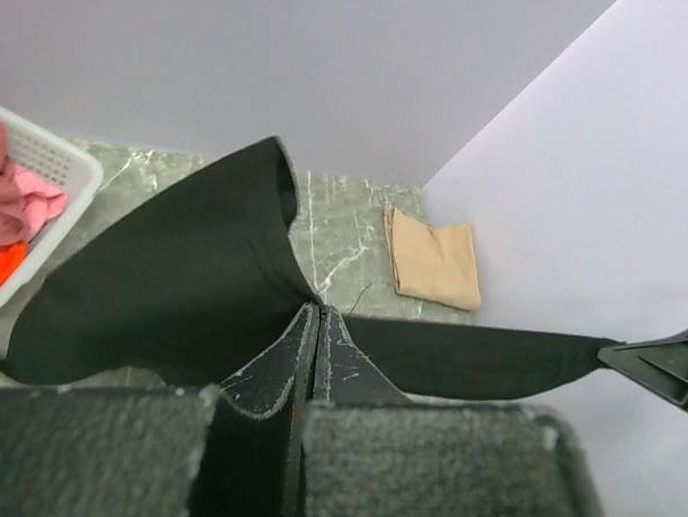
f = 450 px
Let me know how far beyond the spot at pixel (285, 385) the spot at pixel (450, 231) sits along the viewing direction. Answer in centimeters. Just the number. 97.6
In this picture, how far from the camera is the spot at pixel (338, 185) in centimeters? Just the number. 100.9
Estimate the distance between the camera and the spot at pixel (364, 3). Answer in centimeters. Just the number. 67.5
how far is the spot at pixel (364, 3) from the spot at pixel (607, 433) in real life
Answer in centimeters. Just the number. 85.5
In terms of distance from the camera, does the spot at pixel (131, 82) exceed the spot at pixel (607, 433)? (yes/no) no
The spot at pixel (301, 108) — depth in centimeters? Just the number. 82.5
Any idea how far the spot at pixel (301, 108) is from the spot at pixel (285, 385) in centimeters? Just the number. 80.4
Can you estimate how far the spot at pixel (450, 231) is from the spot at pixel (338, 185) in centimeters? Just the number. 28.6
